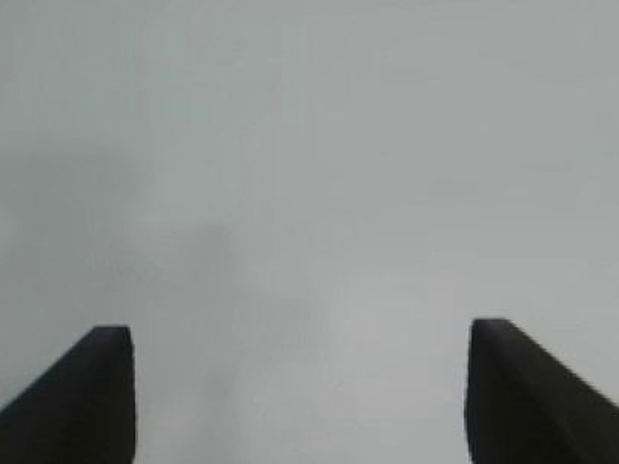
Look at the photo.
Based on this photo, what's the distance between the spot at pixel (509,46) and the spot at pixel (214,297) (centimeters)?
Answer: Looks like 22.3 cm.
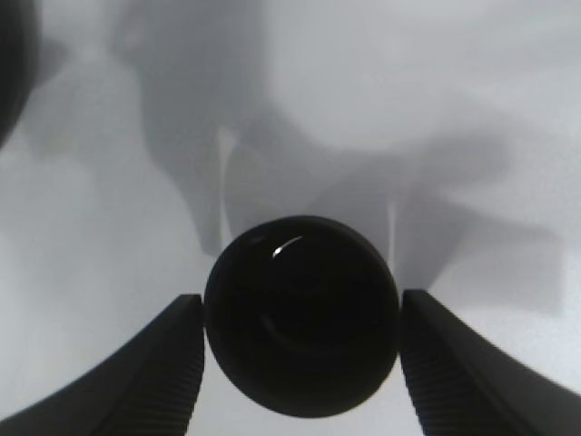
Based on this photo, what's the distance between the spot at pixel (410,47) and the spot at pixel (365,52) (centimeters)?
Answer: Looks like 1.4 cm.
